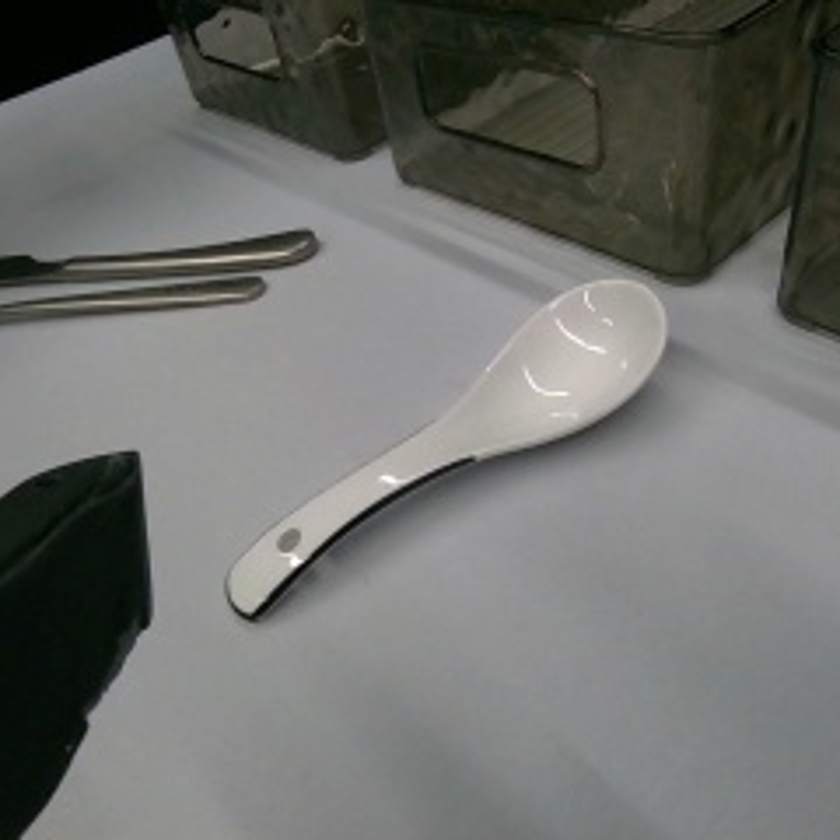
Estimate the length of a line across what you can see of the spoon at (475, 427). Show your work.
Physical size ≈ 13.4 cm
Endpoints: (227, 593), (661, 303)
Size in pixels = √((661 - 227)² + (593 - 303)²) = 522 px
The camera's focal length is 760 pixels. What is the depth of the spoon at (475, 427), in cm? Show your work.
Distance from the camera = focal length × physical size / size in pixels = 760 × 13.4 / 522 = 19.5 cm
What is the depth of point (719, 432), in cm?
19.6
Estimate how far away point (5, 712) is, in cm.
6.5
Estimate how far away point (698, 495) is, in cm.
18.3
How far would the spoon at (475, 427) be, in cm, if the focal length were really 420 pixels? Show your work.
Distance from the camera = focal length × physical size / size in pixels = 420 × 13.4 / 522 = 10.8 cm
